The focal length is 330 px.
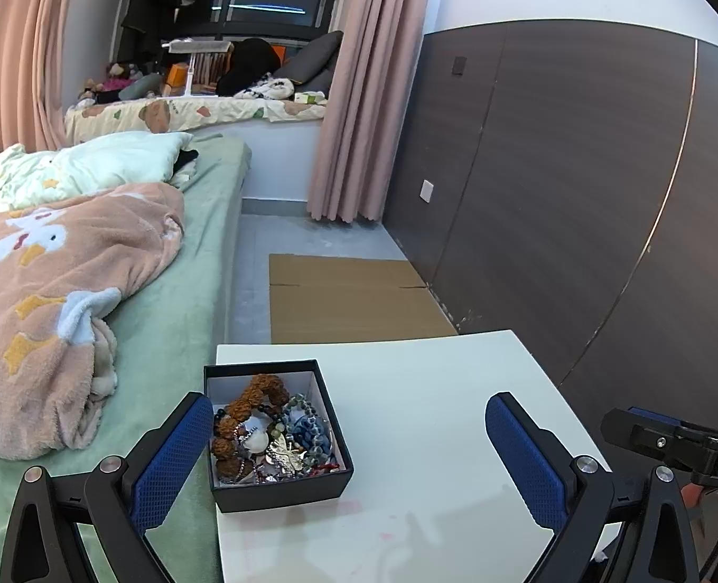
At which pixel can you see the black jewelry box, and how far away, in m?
[277, 433], 0.252 m

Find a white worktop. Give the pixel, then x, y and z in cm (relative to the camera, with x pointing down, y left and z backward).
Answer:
(425, 407), at (13.0, -7.5, -34.5)

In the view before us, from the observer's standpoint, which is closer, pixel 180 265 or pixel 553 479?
pixel 553 479

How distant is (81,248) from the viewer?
328mm

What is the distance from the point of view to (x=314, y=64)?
1.531 m

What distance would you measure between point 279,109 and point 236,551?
1726 mm

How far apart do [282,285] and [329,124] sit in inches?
32.59

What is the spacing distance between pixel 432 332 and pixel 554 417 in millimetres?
832

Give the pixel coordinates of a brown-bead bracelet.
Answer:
[245, 408]

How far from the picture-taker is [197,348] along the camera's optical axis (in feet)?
1.144

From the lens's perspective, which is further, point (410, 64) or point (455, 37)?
point (410, 64)

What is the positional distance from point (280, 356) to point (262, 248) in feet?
3.881

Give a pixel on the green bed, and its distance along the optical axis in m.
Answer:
(176,345), 0.340 m

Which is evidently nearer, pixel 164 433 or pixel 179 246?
pixel 164 433

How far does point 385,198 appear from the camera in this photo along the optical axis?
187.3cm

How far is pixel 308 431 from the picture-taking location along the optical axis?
26.2cm

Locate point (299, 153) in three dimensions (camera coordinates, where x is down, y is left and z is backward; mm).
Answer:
(-745, 316, -1620)

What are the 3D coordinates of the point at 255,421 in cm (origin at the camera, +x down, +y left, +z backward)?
(10.3, 8.2, -23.4)

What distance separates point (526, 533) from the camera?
221 mm

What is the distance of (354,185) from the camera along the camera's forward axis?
1.637 meters

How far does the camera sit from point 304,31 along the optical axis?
6.161 feet
